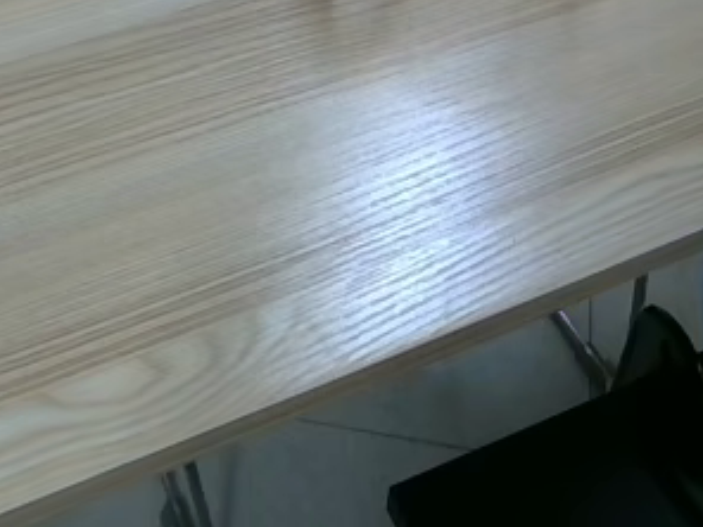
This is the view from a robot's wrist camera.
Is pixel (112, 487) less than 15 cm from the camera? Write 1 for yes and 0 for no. 0
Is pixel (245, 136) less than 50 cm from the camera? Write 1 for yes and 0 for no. 1
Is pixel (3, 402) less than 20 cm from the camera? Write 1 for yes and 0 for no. 0
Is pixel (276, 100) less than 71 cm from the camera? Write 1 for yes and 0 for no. 1
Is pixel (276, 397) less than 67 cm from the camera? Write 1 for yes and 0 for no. 1
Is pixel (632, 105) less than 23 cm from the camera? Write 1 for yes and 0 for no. 0
